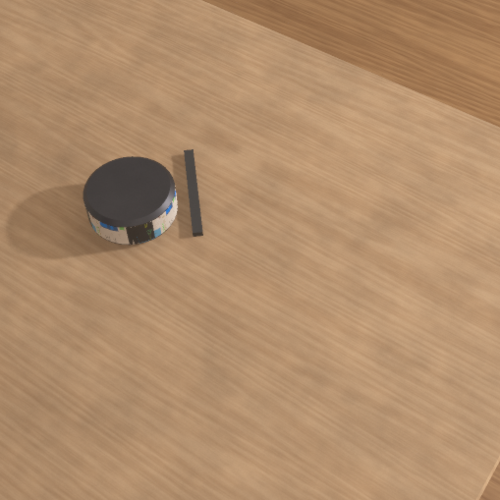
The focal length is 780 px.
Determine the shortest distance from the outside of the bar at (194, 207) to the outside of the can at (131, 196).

0.4 inches

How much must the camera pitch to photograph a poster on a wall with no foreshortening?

54°

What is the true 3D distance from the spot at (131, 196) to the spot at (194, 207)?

2.5 inches

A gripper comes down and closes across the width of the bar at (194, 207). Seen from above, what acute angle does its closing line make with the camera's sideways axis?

6°

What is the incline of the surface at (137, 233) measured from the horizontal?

90°

